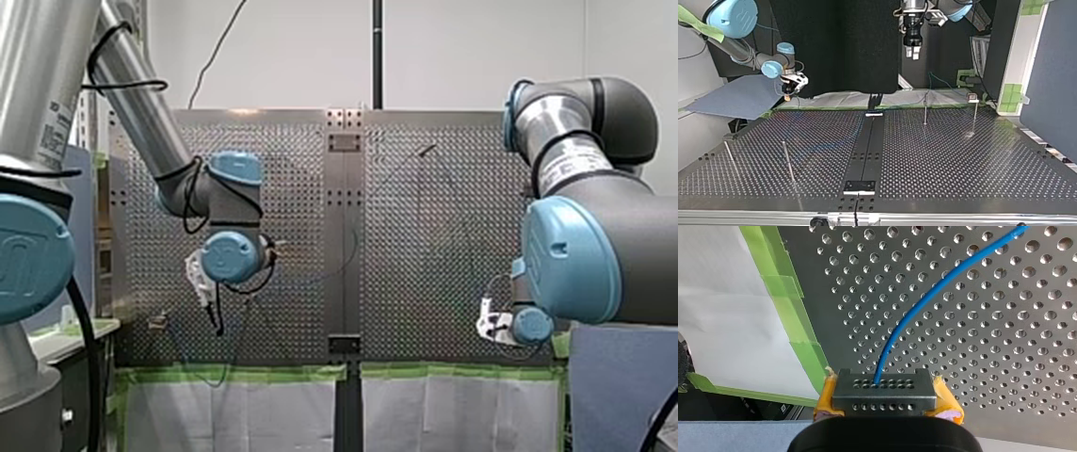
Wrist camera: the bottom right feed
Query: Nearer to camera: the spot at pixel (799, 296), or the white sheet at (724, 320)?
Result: The spot at pixel (799, 296)
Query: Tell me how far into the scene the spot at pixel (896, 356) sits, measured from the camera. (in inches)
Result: 12.7 inches
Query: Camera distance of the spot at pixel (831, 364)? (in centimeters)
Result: 37.3 centimeters
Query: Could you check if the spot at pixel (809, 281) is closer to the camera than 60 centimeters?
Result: Yes
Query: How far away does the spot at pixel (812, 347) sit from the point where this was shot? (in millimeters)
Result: 358 millimeters
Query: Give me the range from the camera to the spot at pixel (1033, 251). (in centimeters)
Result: 20.5 centimeters
